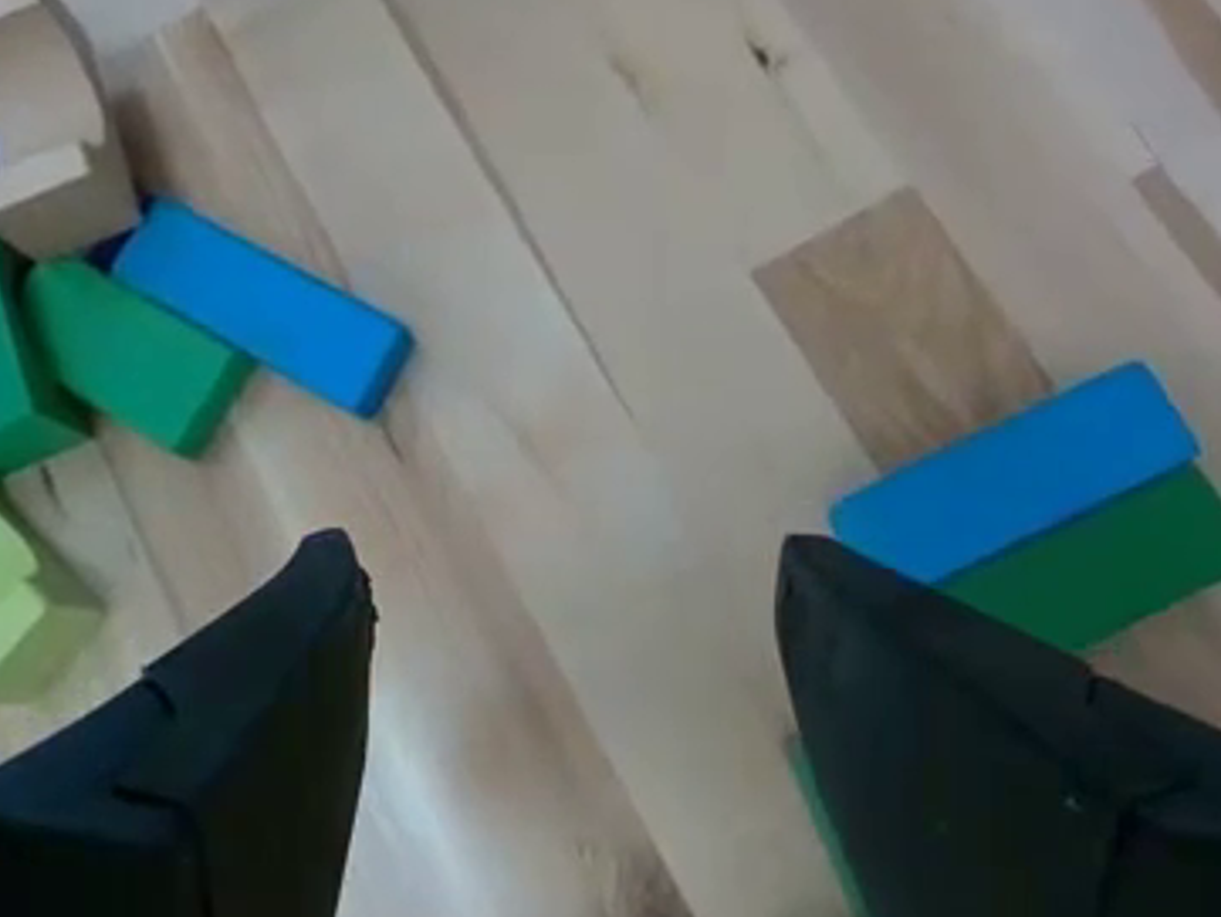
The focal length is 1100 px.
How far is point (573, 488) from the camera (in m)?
0.266
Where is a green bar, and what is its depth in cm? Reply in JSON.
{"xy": [1084, 580], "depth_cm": 23.3}
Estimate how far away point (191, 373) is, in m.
0.270
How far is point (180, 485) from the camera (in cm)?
27.9
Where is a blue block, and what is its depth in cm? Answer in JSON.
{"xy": [1097, 441], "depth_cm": 23.8}
